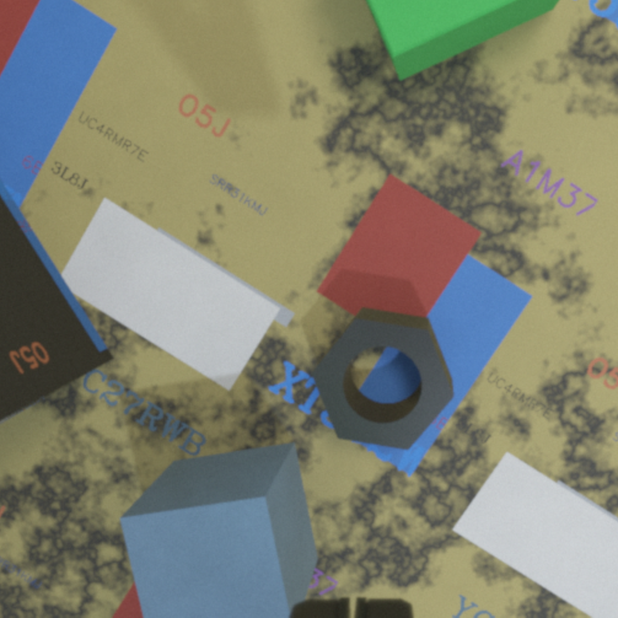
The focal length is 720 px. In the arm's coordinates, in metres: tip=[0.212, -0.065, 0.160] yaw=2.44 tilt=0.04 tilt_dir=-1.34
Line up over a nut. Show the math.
Nut: pixel (372, 414)
Going straight down, the gripper lands at: (397, 379)
Gap right in the image ≈ -0.007 m
Gap up in the image ≈ -0.007 m
Image right, in the arm's axes = (cos(yaw), sin(yaw)) = (cos(2.44), sin(2.44)) = (-0.764, 0.645)
Image up, in the arm's axes = (-sin(yaw), cos(yaw)) = (-0.645, -0.764)
Move = gap right × image right + gap up × image up = -0.007 × (-0.764, 0.645) + (-0.007) × (-0.645, -0.764) = (0.010, 0.001) m
New position = tip + move = (0.212, -0.065) + (0.010, 0.001) = (0.222, -0.064) m
Length of the move = √(0.010² + 0.001²) = 0.010 m
Lined up to begin with (within 0.02 m)? 0.010 < 0.02, so yes
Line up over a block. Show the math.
Block: pixel (222, 537)
Going straight down, the gripper lands at: (397, 379)
Gap right in the image ≈ -0.048 m
Gap up in the image ≈ -0.034 m
Image right, in the arm's axes = (cos(yaw), sin(yaw)) = (cos(2.44), sin(2.44)) = (-0.764, 0.645)
Image up, in the arm's axes = (-sin(yaw), cos(yaw)) = (-0.645, -0.764)
Move = gap right × image right + gap up × image up = -0.048 × (-0.764, 0.645) + (-0.034) × (-0.645, -0.764) = (0.059, -0.005) m
New position = tip + move = (0.212, -0.065) + (0.059, -0.005) = (0.271, -0.070) m
Length of the move = √(0.059² + (-0.005)²) = 0.059 m
Lined up to begin with (within 0.02 m)? 0.059 ≥ 0.02, so no
